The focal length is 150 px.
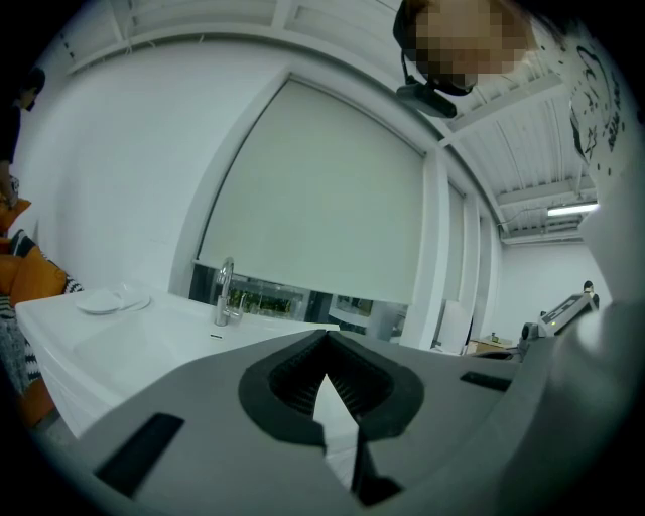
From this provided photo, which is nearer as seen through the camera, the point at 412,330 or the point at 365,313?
the point at 412,330

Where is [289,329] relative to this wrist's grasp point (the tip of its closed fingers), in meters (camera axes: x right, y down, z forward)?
(-0.173, 0.276, 0.543)

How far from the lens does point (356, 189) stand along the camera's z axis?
3.554ft

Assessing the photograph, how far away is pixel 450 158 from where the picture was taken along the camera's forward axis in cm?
133.3

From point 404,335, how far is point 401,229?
95.5cm

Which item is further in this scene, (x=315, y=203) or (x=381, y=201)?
(x=381, y=201)

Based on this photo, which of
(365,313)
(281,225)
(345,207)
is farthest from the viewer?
(365,313)

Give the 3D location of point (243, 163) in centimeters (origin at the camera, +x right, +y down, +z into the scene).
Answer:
(-49.5, -56.9, 76.5)

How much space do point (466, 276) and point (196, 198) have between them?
8.937ft

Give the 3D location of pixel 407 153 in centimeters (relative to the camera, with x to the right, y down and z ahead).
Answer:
(93.3, -118.6, 140.1)

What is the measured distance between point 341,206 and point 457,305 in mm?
1996

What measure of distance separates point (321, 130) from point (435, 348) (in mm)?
2688

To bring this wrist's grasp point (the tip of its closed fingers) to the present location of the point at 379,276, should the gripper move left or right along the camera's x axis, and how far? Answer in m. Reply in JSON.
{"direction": "right", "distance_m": 0.416}

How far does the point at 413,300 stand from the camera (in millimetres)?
1242

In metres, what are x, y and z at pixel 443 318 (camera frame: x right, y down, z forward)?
(1.620, 0.839, 1.685)

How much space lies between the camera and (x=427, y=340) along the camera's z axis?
3.724ft

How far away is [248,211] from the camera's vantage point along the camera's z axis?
78.4 centimetres

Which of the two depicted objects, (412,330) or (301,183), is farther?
(412,330)

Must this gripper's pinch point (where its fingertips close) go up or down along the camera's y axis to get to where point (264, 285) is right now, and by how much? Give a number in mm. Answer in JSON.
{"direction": "down", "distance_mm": 106}

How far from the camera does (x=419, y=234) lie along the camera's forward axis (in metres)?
1.388

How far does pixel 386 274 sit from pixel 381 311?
58.5 cm

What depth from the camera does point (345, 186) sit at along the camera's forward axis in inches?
41.13

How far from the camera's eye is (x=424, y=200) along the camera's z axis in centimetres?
137.3

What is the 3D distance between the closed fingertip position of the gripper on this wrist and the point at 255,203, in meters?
0.883

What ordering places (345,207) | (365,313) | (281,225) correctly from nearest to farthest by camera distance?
1. (281,225)
2. (345,207)
3. (365,313)

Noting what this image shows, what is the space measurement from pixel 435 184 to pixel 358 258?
119.8 cm

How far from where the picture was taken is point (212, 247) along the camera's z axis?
704mm
